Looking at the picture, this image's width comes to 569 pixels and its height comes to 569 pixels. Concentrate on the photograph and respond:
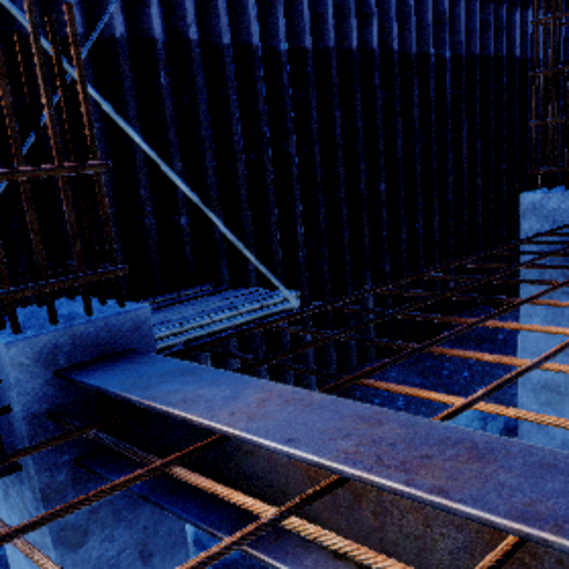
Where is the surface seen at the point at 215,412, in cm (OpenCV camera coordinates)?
(-20, 37, 179)

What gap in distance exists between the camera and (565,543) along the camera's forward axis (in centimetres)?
104

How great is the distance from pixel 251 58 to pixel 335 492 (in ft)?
26.2

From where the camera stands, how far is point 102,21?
7255mm

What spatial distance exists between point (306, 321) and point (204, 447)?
8.00 meters

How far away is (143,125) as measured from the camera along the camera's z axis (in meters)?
7.90

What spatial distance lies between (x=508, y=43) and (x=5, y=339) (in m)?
13.3

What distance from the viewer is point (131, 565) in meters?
2.65

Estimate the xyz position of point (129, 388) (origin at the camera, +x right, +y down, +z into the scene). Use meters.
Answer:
(-0.51, 0.35, 2.08)

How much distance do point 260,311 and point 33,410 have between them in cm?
465

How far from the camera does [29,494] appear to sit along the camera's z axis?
8.02 feet

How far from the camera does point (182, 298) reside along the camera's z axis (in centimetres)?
780

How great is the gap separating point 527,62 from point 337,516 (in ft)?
46.2

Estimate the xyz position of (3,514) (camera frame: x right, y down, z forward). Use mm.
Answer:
(-1257, 1036, 2762)

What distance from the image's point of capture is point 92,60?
24.2 feet

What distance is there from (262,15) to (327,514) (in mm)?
8464

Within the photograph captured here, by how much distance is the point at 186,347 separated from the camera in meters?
2.93

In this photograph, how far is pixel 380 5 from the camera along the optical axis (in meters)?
10.8
